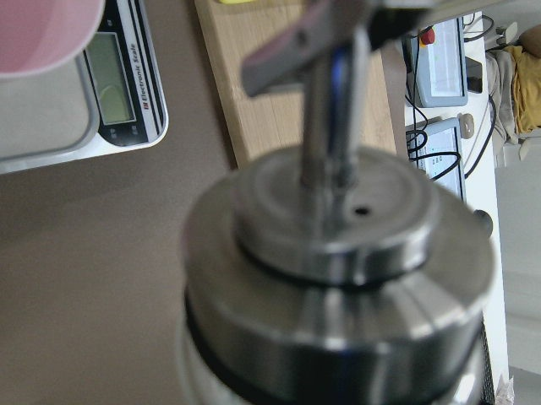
What's the depth to the surface at (x=107, y=276)?
A: 47 cm
B: 26 cm
B
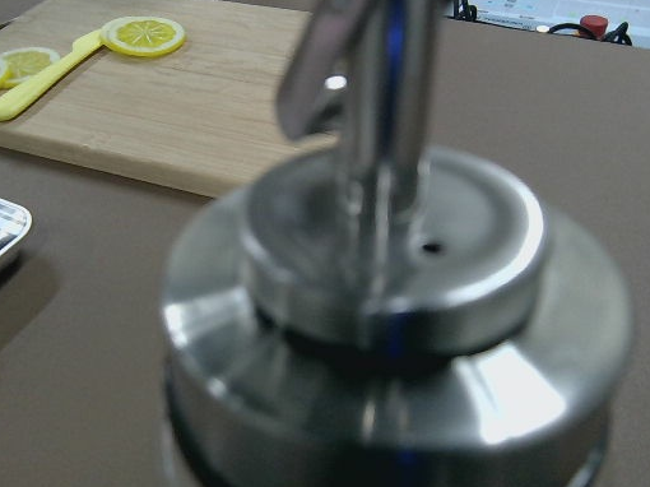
What's the depth to the surface at (x=91, y=251)?
A: 69 cm
B: 32 cm
B
